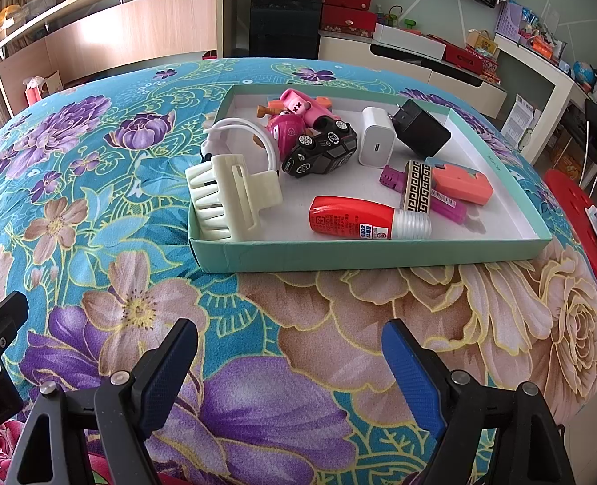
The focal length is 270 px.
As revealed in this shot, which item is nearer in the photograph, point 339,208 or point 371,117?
point 339,208

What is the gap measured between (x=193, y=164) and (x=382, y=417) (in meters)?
0.232

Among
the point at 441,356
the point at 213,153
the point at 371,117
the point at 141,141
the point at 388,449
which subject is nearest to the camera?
the point at 388,449

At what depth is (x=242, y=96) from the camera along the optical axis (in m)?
0.279

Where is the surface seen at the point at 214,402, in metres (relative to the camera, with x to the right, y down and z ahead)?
(-0.040, 0.078, 0.112)

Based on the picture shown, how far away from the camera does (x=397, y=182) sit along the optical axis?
209 millimetres

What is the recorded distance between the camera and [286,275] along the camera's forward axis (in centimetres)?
16.1

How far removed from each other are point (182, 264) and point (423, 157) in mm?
238

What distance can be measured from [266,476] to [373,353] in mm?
84

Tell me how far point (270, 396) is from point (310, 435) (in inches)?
1.13

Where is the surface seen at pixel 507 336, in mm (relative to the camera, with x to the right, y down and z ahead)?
(148, 64, 141)

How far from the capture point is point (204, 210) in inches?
5.80

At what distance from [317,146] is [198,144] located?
121 mm

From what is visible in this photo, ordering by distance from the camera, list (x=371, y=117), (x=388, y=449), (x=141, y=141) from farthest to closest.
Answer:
(x=141, y=141), (x=371, y=117), (x=388, y=449)

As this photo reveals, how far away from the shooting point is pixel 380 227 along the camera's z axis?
155mm

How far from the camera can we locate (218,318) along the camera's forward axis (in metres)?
0.139

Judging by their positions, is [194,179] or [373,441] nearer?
[373,441]

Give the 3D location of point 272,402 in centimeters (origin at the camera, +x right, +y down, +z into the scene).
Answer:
(-1.2, 7.8, 11.5)

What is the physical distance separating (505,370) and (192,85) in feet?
1.552

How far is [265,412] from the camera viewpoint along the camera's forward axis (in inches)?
4.40

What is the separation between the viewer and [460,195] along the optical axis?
0.210 m

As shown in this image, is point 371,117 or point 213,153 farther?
point 371,117

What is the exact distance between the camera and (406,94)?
36.8 cm
